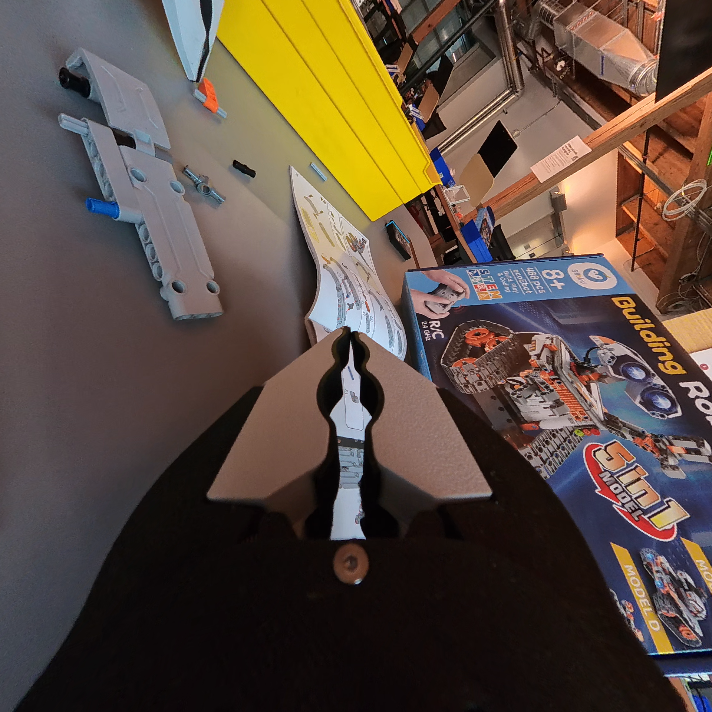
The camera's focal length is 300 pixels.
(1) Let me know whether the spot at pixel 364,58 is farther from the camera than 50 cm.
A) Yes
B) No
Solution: B
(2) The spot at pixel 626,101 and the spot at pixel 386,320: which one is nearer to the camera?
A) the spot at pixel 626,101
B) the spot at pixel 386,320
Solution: B
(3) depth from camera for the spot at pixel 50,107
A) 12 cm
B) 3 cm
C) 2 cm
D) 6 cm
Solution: A
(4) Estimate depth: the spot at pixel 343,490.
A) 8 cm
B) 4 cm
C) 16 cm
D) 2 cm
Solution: C
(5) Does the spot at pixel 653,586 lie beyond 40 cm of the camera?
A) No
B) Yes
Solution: A
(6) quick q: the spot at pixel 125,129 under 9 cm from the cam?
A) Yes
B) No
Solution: B
